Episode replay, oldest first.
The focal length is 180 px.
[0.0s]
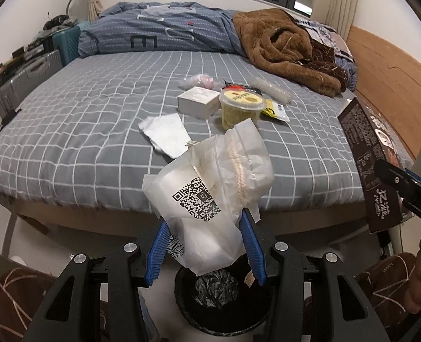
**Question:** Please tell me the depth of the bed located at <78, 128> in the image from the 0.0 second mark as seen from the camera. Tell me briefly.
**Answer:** Depth: 28.7 cm.

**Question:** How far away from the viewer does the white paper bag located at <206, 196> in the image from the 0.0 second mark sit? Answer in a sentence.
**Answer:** The depth is 10.9 cm.

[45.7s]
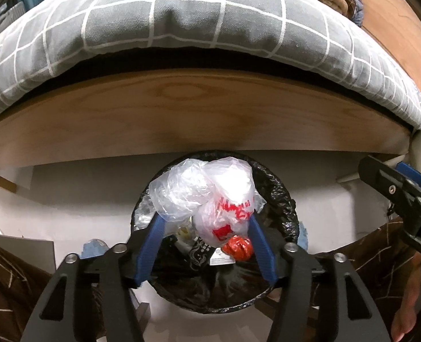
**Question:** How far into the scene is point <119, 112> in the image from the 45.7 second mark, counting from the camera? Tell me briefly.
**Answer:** 18.2 cm, roughly.

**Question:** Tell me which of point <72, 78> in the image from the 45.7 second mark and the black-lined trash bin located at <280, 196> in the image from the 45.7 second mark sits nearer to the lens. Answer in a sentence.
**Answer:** The closer one is point <72, 78> in the image from the 45.7 second mark.

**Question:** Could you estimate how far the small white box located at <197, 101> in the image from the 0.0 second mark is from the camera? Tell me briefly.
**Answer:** Looks like 33.4 cm.

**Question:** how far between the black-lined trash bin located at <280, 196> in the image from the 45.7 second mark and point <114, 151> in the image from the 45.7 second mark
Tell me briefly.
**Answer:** roughly 29.9 cm

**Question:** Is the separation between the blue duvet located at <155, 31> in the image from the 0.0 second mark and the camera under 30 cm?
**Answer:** Nope.

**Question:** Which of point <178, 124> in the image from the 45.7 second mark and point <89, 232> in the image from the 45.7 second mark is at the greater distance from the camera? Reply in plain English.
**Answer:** Looks like point <89, 232> in the image from the 45.7 second mark.

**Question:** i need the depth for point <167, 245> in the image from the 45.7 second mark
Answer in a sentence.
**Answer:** Point <167, 245> in the image from the 45.7 second mark sits about 35.2 cm away.

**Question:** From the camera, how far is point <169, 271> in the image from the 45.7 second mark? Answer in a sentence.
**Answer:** I'd say 27.5 cm.

